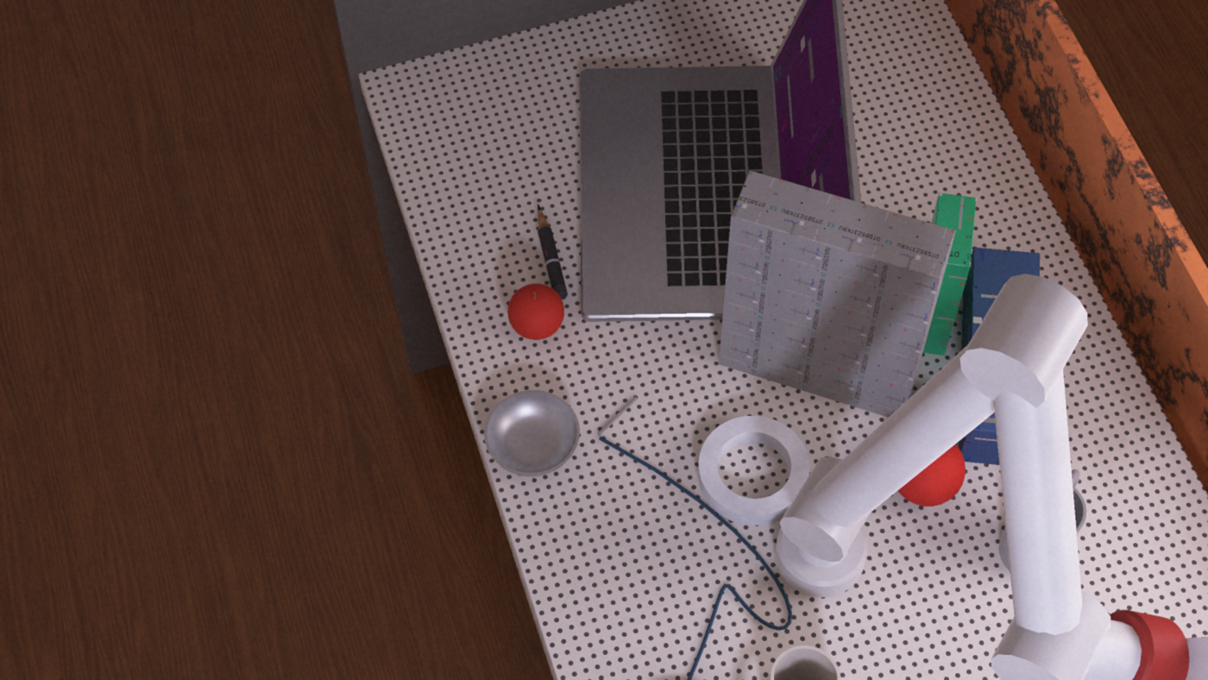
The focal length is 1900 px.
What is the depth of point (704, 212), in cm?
211.6
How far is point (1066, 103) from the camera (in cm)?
210.2
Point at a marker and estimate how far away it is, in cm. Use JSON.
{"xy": [550, 255], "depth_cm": 208.6}
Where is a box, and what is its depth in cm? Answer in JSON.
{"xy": [829, 293], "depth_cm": 183.7}
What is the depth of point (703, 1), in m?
2.281
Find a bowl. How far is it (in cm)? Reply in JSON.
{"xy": [531, 433], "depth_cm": 199.1}
